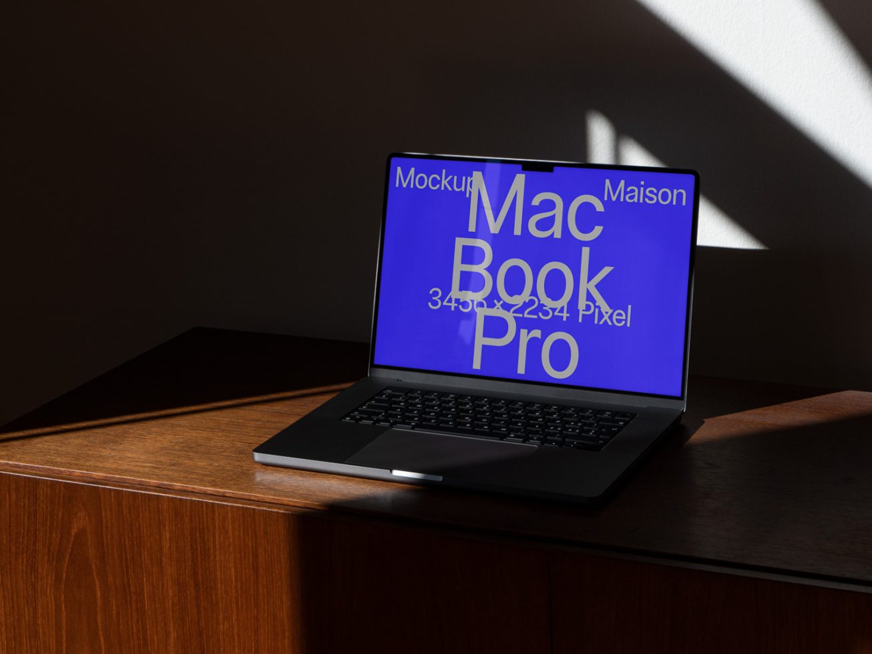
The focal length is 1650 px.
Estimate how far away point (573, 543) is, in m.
1.43
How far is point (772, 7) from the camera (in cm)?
174.6
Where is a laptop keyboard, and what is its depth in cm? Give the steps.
Pixel: (491, 417)
Edge pixels: (344, 415), (620, 429)
Span in pixels = sqrt((620 - 344)^2 + (429 - 415)^2) = 276 px
True span ≈ 27.6 cm
Distance = focal length * true span / span in pixels = 1650 * 27.6 / 276 = 165.0 cm
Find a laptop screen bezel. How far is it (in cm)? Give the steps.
Pixel: (536, 384)
Edge pixels: (378, 266), (692, 296)
Span in pixels = sqrt((692 - 378)^2 + (296 - 266)^2) = 315 px
True span ≈ 33.4 cm
Distance = focal length * true span / span in pixels = 1650 * 33.4 / 315 = 175.0 cm
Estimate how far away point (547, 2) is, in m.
1.81
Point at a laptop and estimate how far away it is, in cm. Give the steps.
Pixel: (517, 330)
Edge pixels: (321, 471), (696, 186)
Span in pixels = sqrt((696 - 321)^2 + (471 - 186)^2) = 471 px
True span ≈ 48.8 cm
Distance = focal length * true span / span in pixels = 1650 * 48.8 / 471 = 171.0 cm
